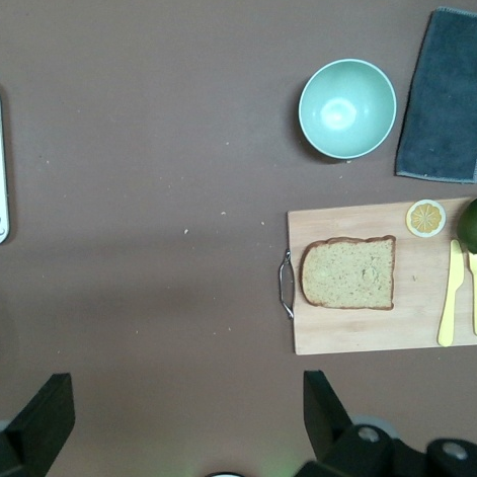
[request] How wide is the lemon slice located at [425, 216] where the fingers would close on it?
[reply] About 60 mm
[request] What distance separates the cutting board located at [324, 330] from the camera?
[reply] About 629 mm
